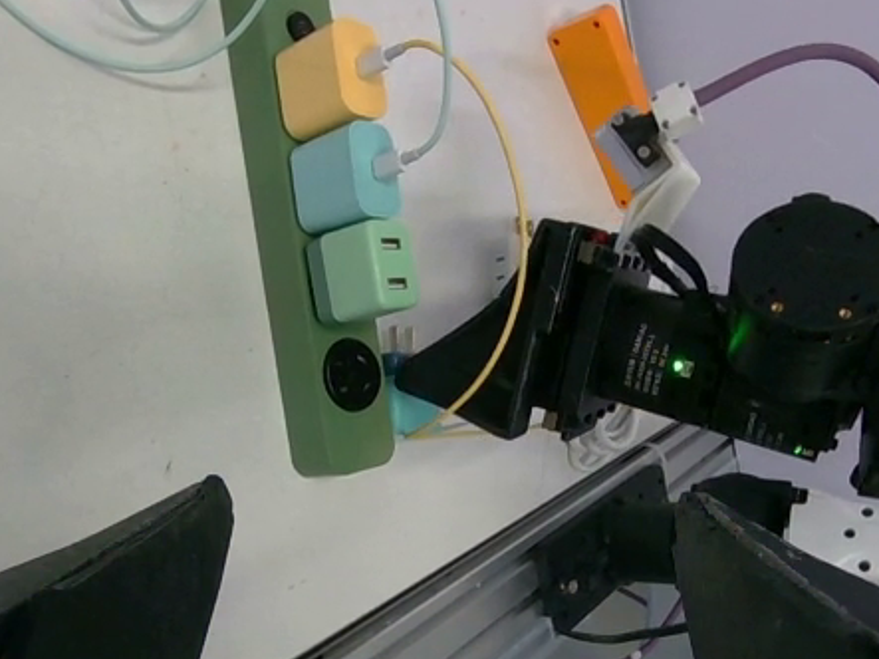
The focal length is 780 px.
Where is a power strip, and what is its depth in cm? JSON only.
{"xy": [328, 362], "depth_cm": 37.4}
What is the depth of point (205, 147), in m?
0.361
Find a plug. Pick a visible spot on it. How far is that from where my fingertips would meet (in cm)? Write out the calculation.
Where the fingertips would meet: at (450, 504), depth ≈ 14.9 cm
Plug: at (322, 90), depth ≈ 34.1 cm
Forward = object depth − fingertip depth = 34.1 − 14.9 = 19.2 cm
Right of the fingertips ≈ -6.4 cm
Down from the fingertips ≈ -15.9 cm
Distance = √(forward² + right² + down²) = √(19.2² + (-6.4)² + (-15.9)²) = 25.7 cm
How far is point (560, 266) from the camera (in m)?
0.329
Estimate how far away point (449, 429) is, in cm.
48.2
